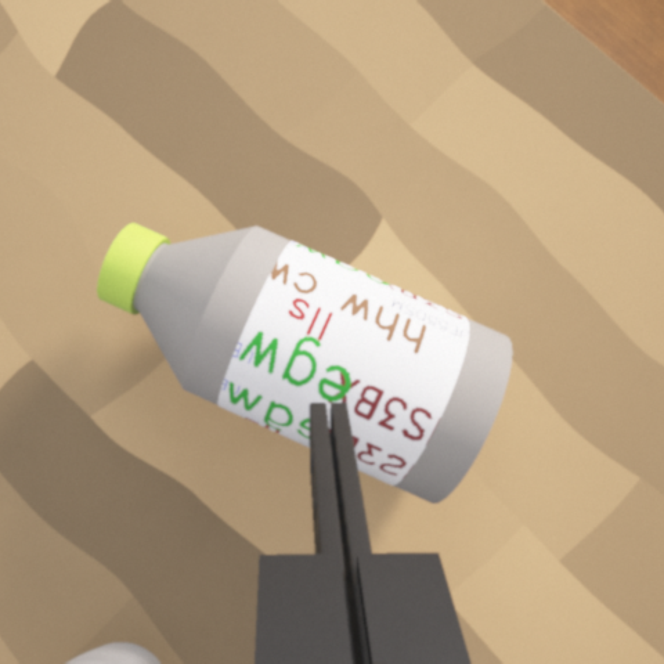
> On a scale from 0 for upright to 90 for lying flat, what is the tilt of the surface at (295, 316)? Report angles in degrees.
85°
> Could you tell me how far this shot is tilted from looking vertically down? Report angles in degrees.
10°
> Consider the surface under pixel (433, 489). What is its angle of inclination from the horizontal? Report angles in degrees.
61°
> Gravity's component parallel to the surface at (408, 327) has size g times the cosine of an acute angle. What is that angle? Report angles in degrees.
61°
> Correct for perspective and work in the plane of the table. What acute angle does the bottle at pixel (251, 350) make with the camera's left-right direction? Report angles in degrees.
24°
